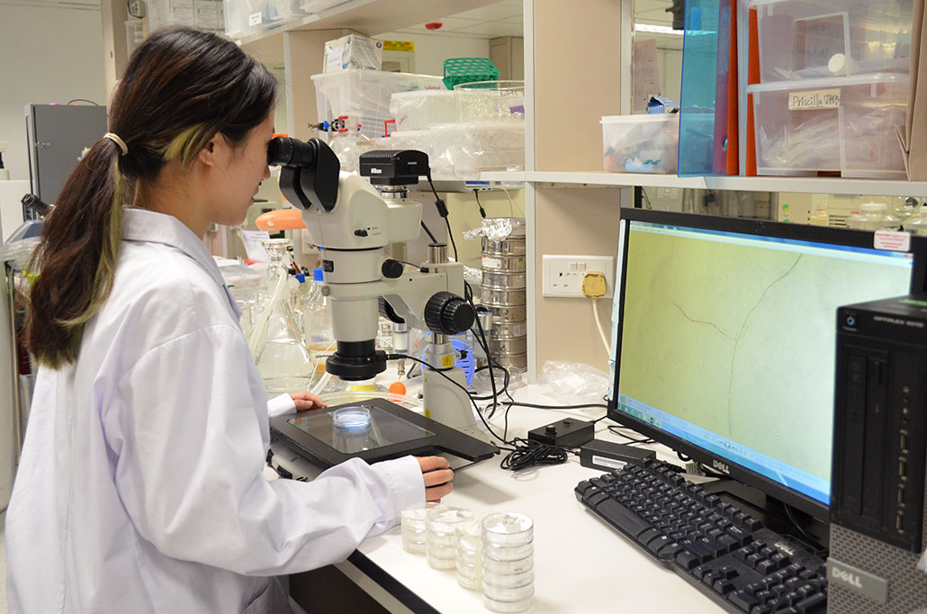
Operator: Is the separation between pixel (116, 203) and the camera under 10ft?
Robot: Yes
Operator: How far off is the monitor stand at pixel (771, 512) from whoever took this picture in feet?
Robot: 5.6ft
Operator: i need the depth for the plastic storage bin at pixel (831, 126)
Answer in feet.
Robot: 5.7ft
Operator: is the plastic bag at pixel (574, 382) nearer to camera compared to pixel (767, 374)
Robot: No
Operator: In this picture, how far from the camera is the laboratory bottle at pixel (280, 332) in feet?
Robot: 8.3ft
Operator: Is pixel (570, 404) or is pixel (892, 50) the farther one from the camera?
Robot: Pixel (570, 404)
